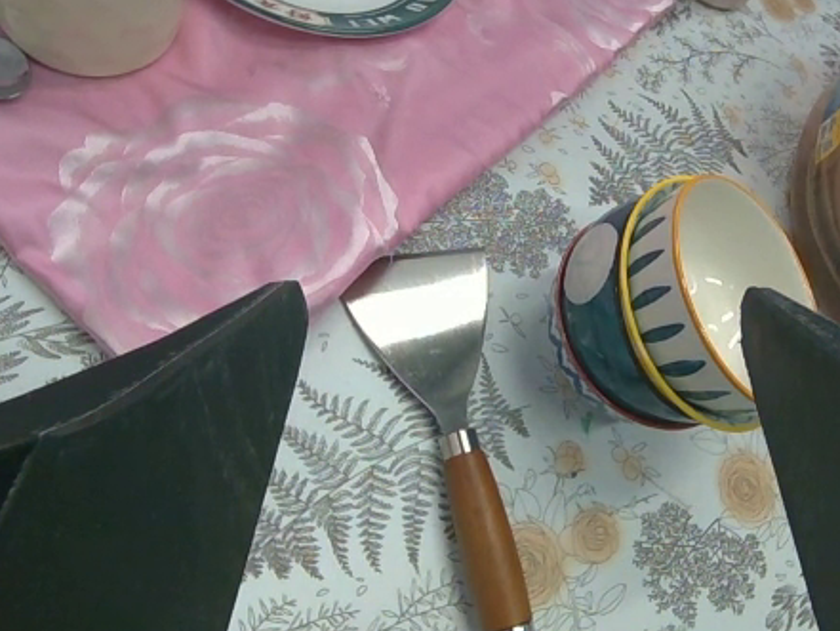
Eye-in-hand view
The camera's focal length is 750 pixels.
Suppose someone pokes the small bowl near (591, 319) so it slides left in the picture; does it go toward the centre or away from the centre of the frame?
toward the centre

If I poke the small bowl near (591, 319) on its left side, will it slide toward the centre of the photo?
no

